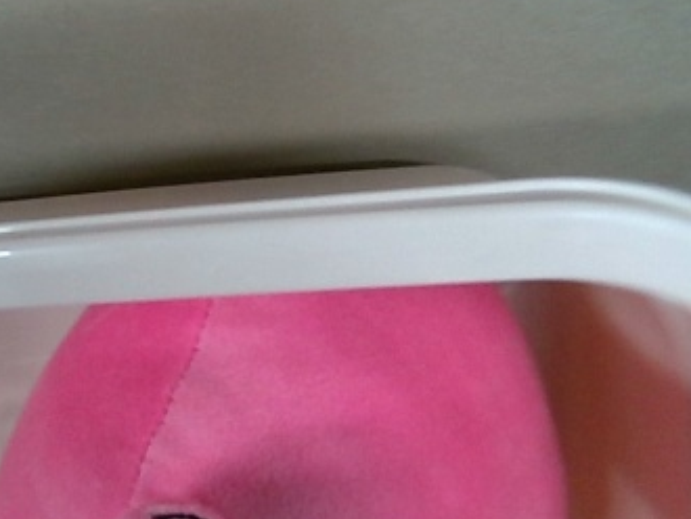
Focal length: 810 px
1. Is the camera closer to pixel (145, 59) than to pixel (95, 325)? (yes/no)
no
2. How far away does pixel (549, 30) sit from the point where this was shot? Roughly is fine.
That's 250 millimeters.
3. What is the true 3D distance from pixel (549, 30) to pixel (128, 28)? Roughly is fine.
About 125 millimeters apart.
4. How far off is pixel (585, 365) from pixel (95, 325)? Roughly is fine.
Somewhere around 161 millimeters.
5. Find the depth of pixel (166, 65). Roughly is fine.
It's 251 millimeters away.
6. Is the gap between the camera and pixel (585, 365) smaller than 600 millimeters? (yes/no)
yes
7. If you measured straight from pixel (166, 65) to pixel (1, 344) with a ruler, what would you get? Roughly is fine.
Around 119 millimeters.
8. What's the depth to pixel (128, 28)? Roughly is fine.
Its depth is about 248 millimeters.
